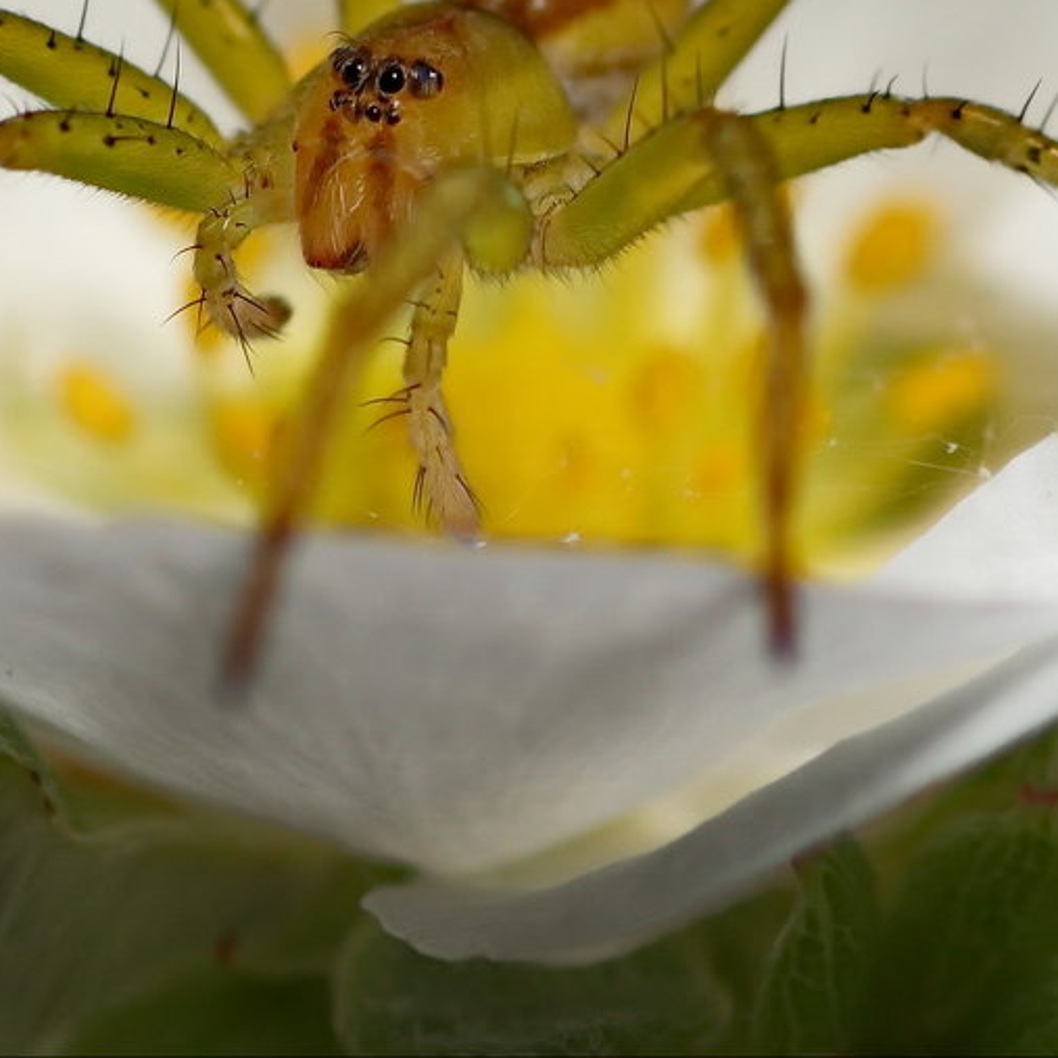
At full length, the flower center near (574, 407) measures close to 1cm.
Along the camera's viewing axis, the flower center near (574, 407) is 5cm out.
